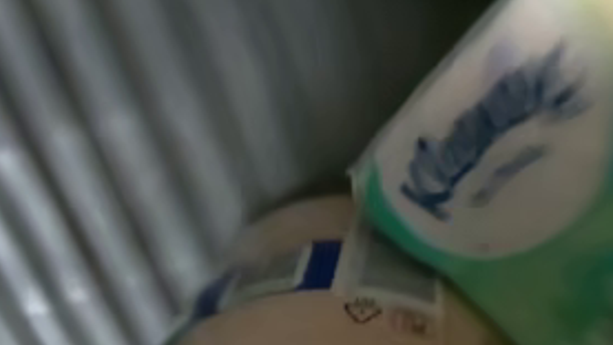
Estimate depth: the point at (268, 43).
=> The distance from the camera to the point at (268, 43) is 13 cm.
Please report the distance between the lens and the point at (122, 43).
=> The distance from the camera to the point at (122, 43) is 14 cm.
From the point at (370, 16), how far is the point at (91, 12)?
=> The distance from the point at (370, 16) to the point at (91, 12) is 5 cm.
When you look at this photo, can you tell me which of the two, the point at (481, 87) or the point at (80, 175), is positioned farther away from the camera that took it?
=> Comparing the point at (481, 87) with the point at (80, 175), the object at greater depth is the point at (80, 175).
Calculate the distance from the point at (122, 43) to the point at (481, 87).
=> The direct distance between the point at (122, 43) and the point at (481, 87) works out to 7 cm.
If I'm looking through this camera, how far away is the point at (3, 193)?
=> The z-distance from the camera to the point at (3, 193) is 15 cm.
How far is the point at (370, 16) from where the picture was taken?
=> The point at (370, 16) lies at roughly 13 cm from the camera.
